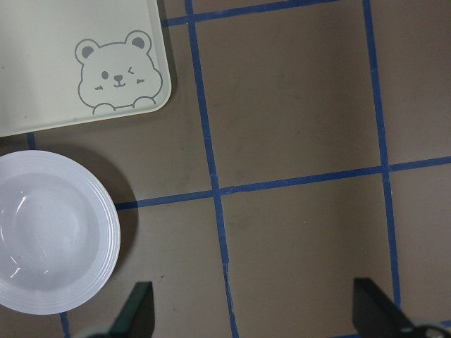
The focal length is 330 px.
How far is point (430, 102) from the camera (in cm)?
44.8
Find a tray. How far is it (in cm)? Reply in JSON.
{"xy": [77, 63], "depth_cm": 44.5}
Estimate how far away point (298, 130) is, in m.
0.454
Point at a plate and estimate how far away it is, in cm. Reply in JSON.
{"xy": [53, 232], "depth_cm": 46.4}
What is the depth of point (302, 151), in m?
0.456
